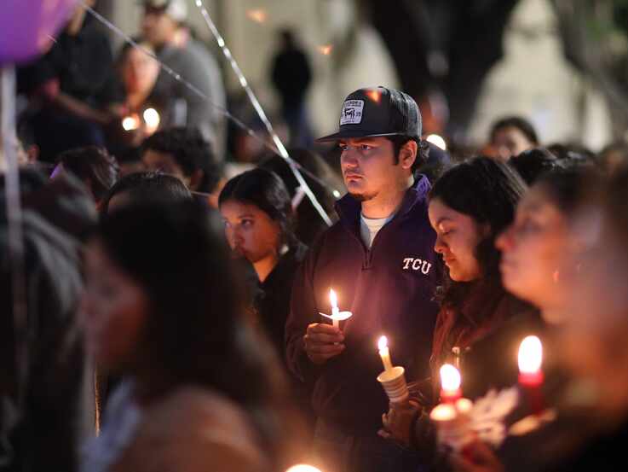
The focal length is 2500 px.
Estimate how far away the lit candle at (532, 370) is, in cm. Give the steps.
Edges: (530, 335), (531, 414)
Physical size ≈ 19.0 cm
Size in pixels = √((531 - 530)² + (414 - 335)²) = 79 px
Depth = focal length · physical size / size in pixels = 2500 · 19.0 / 79 = 601.3 cm
